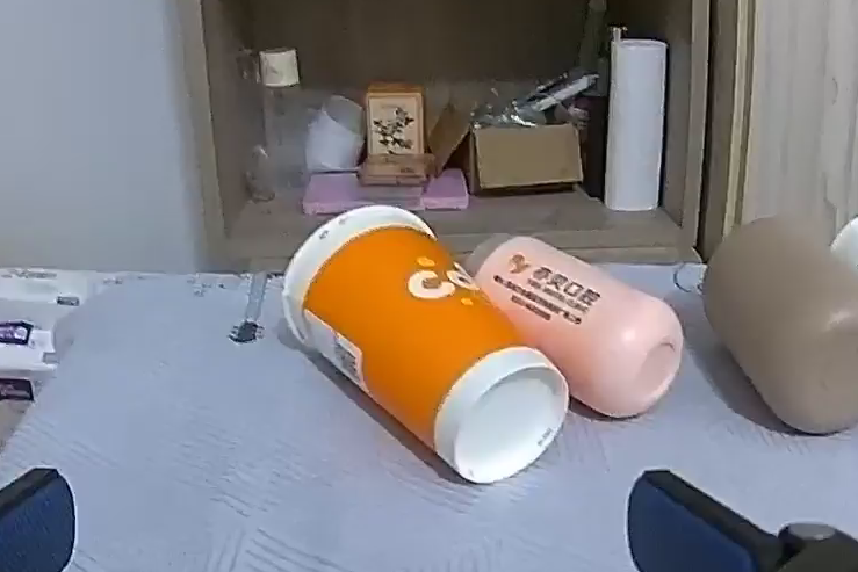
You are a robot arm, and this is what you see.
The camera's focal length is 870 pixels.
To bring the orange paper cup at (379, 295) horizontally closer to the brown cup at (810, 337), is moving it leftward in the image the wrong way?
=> Yes
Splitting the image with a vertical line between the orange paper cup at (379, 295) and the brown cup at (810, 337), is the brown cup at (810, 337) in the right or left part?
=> Right
